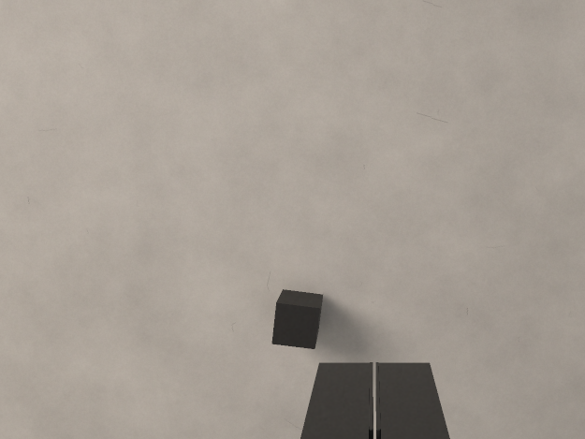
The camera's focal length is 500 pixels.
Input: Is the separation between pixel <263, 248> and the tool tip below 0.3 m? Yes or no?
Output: yes
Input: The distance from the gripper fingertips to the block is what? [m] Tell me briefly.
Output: Something like 0.191 m.
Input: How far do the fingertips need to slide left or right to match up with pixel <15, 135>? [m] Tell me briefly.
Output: 0.227 m to the left or so.
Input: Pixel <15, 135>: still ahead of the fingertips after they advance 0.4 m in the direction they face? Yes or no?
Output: no
